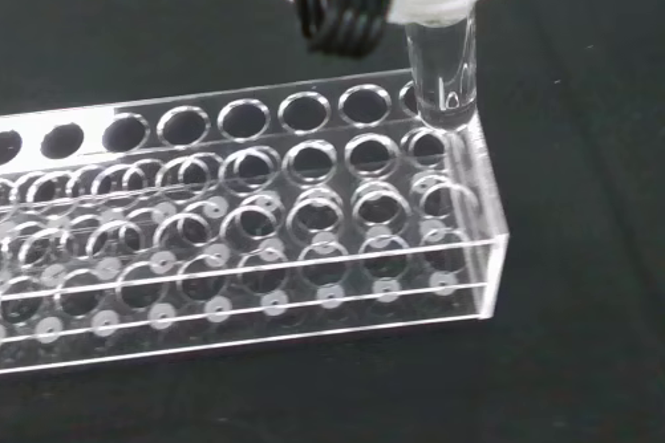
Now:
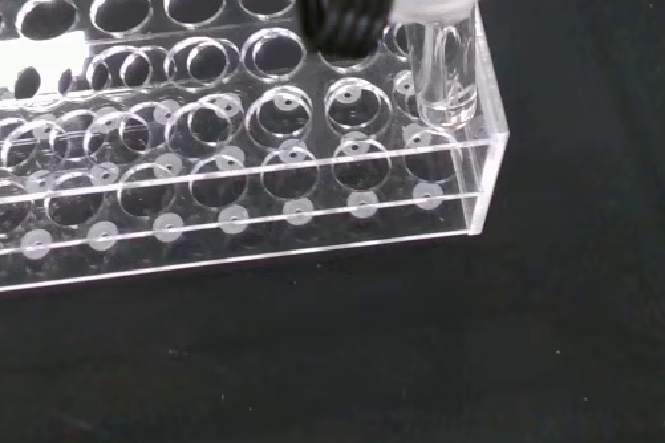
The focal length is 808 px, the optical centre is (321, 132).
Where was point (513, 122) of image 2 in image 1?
[517, 218]
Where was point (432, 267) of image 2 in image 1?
[447, 347]
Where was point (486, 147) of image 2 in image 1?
[491, 245]
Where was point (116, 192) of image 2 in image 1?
[175, 282]
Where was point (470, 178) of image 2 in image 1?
[479, 269]
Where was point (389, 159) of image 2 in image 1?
[409, 255]
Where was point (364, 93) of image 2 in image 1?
[387, 193]
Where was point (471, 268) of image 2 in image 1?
[482, 349]
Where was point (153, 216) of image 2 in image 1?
[206, 300]
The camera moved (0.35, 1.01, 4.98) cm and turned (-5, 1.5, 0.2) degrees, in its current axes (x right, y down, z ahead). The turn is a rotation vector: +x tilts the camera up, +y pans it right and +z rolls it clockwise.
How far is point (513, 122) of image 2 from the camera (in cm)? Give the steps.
Match in image 1: (517, 218)
Lens distortion: small
Without the rotation = (517, 218) rotated by (5, -1.5, -0.2) degrees = (494, 146)
Shift in y = 146 - 122 = 24 px
Pixels from centre = 146 - 132 = 14 px
Depth = (focal length * move down - pixels from centre * move ahead) / shift = (808 * 1.01 - 14 * 4.98) / 24 = (816.08 - 69.72) / 24 = 746.36 / 24 = 31.1 cm
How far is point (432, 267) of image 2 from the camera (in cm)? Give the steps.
Match in image 1: (447, 347)
Lens distortion: small
Without the rotation = (447, 347) rotated by (5, -1.5, -0.2) degrees = (424, 272)
Shift in x = 424 - 432 = -8 px, too small to triangulate
Depth by eye: about 28.5 cm
